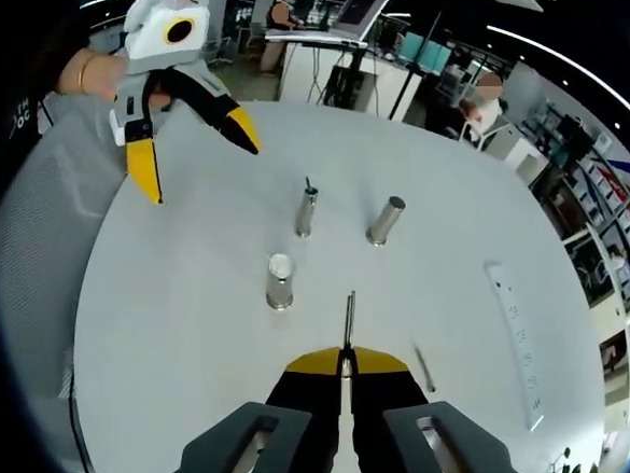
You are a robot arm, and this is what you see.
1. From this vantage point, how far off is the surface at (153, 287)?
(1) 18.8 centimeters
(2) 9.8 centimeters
(1) 18.8 centimeters
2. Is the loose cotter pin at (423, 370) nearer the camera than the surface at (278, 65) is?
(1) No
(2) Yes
(2) Yes
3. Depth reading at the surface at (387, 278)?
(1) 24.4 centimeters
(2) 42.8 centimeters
(1) 24.4 centimeters
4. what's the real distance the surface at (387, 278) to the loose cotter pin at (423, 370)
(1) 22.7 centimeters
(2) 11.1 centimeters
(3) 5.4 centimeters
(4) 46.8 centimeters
(2) 11.1 centimeters
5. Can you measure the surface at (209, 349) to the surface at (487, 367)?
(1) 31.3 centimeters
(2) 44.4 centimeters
(1) 31.3 centimeters
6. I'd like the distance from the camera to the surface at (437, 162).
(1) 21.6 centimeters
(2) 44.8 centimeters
(2) 44.8 centimeters
